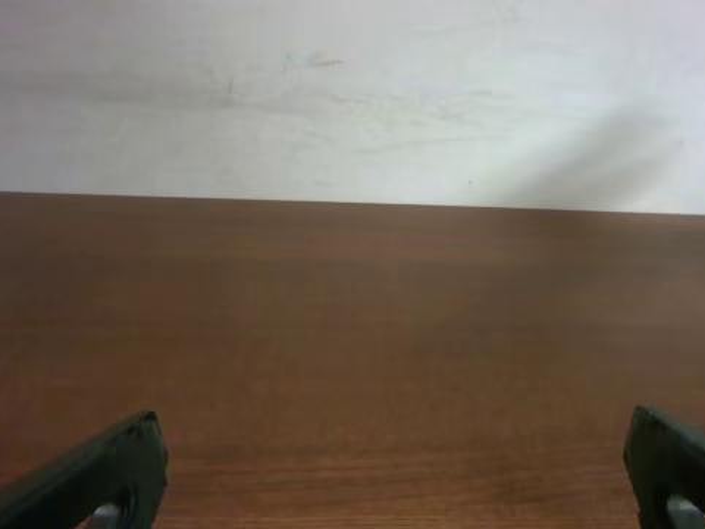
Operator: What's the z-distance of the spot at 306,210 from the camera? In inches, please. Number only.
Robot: 23.9
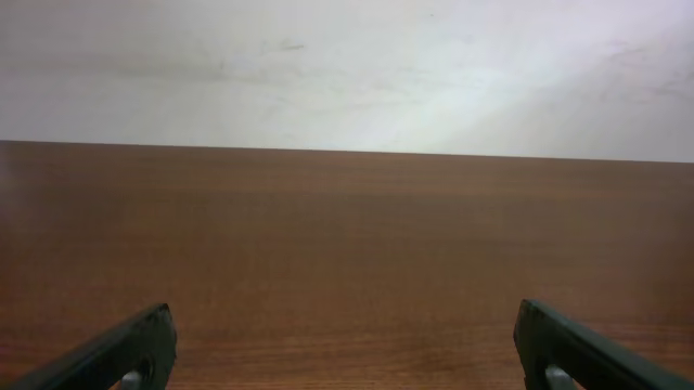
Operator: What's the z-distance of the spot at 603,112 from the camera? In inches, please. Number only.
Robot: 24.7
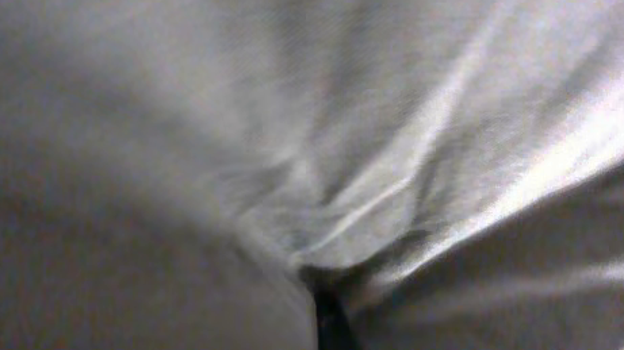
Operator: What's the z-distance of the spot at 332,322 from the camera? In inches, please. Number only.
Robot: 3.1
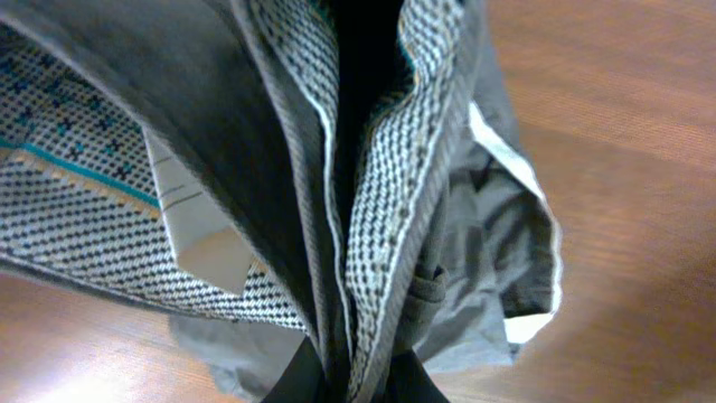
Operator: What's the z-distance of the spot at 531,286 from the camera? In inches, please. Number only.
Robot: 11.2
